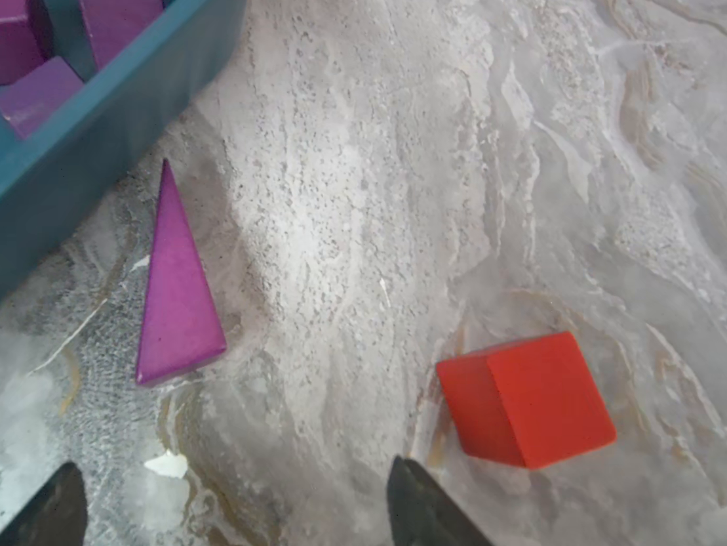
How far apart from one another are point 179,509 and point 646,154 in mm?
228

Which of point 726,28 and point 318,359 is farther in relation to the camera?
point 726,28

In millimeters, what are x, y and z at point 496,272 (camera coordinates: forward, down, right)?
(187, -1, 47)

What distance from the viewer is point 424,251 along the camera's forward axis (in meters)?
0.179

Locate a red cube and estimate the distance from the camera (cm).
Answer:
(524, 398), 14.3 cm

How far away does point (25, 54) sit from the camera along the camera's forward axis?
0.414ft

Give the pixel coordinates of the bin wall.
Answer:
(46,168)

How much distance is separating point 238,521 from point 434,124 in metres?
0.157

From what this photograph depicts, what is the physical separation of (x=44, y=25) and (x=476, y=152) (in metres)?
0.178

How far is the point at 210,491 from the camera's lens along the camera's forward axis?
0.436ft

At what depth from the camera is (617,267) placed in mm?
204

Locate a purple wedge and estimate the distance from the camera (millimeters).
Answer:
(177,292), 115 millimeters

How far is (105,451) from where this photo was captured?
0.124 m

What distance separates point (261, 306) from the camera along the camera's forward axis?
15.2cm

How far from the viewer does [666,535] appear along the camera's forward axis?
7.13 inches

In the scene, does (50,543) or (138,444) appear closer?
(50,543)

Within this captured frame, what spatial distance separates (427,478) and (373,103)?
0.461 feet

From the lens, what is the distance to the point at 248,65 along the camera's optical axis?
0.570 feet

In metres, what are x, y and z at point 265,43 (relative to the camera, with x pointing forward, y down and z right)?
(0.179, -0.092, -0.042)

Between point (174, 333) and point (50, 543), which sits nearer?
point (50, 543)
